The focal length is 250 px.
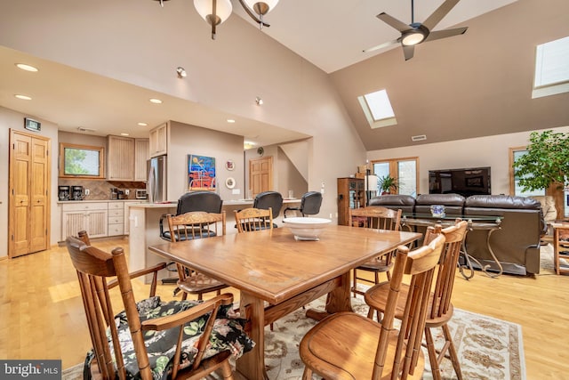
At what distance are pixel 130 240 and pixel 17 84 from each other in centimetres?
223

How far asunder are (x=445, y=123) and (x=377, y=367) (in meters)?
6.96

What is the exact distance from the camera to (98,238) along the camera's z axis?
5668mm

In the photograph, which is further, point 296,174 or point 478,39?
point 296,174

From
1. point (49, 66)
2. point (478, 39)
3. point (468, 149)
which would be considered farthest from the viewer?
point (468, 149)

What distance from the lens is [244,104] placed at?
162 inches

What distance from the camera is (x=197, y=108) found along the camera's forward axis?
12.0 feet

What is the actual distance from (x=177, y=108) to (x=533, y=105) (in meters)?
6.80

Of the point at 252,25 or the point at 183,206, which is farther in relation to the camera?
the point at 252,25

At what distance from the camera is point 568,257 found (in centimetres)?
312

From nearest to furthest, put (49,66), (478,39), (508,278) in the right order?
(49,66)
(508,278)
(478,39)

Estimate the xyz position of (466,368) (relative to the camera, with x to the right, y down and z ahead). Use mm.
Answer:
(1090, 1071, 1528)

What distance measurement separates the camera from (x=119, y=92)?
3096 millimetres

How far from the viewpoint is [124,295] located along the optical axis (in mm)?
695

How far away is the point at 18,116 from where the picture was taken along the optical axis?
13.5ft

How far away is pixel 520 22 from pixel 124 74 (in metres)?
5.98

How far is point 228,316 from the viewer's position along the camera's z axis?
1.18 m

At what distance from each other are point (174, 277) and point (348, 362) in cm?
276

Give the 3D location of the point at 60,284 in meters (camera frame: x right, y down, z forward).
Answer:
(-2.59, 1.09, 2.96)

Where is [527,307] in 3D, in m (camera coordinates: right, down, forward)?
(2.21, 1.06, 2.31)

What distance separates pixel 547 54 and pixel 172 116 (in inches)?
276

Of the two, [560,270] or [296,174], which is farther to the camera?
[296,174]

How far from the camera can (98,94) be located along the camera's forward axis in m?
3.21
